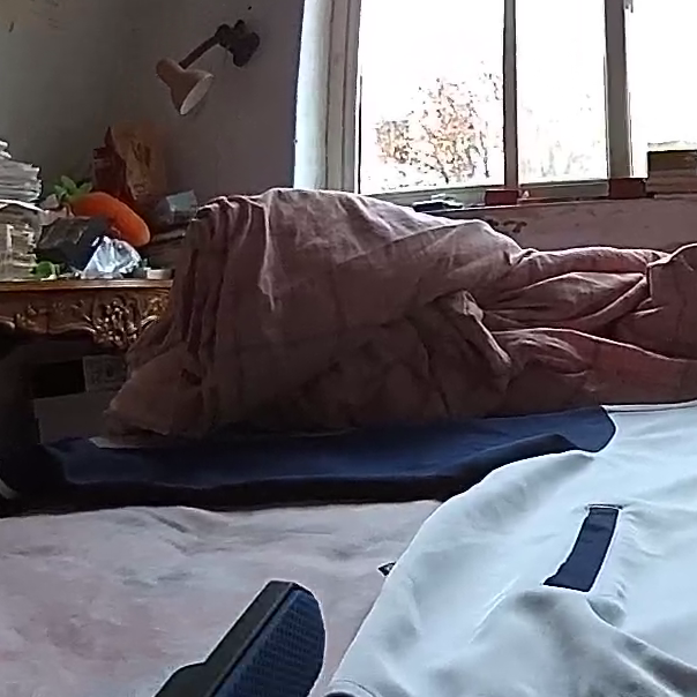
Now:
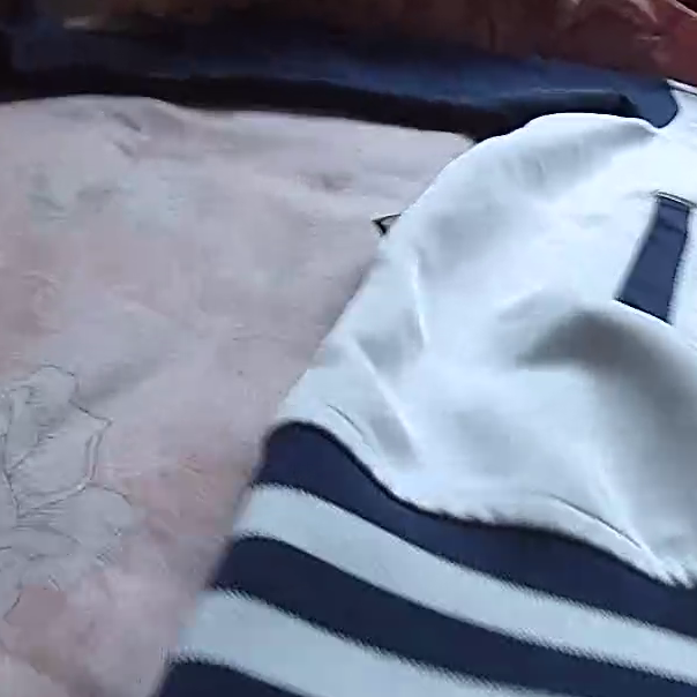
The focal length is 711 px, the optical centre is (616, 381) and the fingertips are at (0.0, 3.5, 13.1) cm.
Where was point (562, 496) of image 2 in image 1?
out of view
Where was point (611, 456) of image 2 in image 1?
[532, 675]
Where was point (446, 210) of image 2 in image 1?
[427, 551]
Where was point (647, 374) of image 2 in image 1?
[557, 625]
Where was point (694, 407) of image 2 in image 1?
[574, 638]
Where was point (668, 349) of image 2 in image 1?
[571, 601]
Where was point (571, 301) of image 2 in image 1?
[512, 591]
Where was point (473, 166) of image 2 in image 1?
[444, 519]
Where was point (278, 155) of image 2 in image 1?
[300, 538]
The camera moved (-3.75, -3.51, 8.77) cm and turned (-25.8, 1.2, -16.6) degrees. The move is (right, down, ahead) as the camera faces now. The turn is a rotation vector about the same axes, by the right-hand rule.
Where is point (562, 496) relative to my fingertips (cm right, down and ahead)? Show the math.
Match in image 1: out of view, so can't triangulate
Depth ≈ 12.4 cm
Right of the camera = (x - centre x) * depth / focal length = (562 - 616) * 12.4 / 711 = -0.9 cm
Down from the camera = (y - centre y) * depth / focal length = (496 - 381) * 12.4 / 711 = 2.0 cm
Offset = (right, down, depth) - fingertips = (-0.9, 2.0, 12.4) - (0.0, 3.5, 13.1) = (-0.9, -1.5, -0.7) cm
Between the fingers? maybe
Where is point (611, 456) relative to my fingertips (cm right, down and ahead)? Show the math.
Match in image 1: (532, 675)
Lens distortion: too large to triangulate
Depth ≈ 13.9 cm
Right of the camera = (x - centre x) * depth / focal length = (611 - 616) * 13.9 / 711 = -0.1 cm
Down from the camera = (y - centre y) * depth / focal length = (456 - 381) * 13.9 / 711 = 1.5 cm
Offset = (right, down, depth) - fingertips = (-0.1, 1.5, 13.9) - (0.0, 3.5, 13.1) = (-0.1, -2.0, 0.8) cm
Between the fingers? maybe
